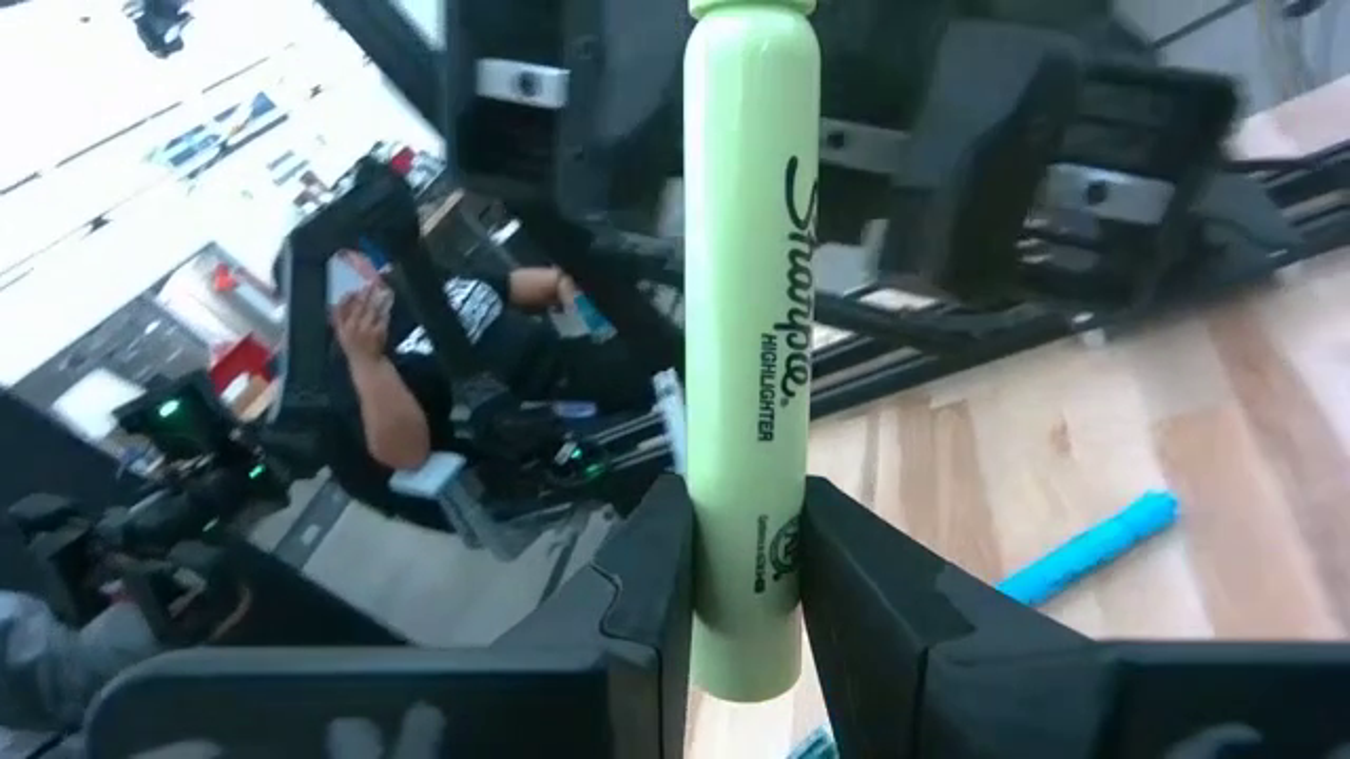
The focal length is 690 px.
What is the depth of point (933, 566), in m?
0.073
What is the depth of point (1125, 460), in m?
0.390
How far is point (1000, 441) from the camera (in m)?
0.456
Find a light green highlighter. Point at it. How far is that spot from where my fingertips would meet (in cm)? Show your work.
Where the fingertips would meet: pixel (744, 498), depth ≈ 10.9 cm
Light green highlighter: pixel (751, 53), depth ≈ 8.0 cm
Forward = object depth − fingertip depth = 8.0 − 10.9 = -2.9 cm
Right of the fingertips ≈ -0.2 cm
Down from the fingertips ≈ -5.7 cm
Total distance = √(forward² + right² + down²) = √((-2.9)² + (-0.2)² + (-5.7)²) = 6.4 cm
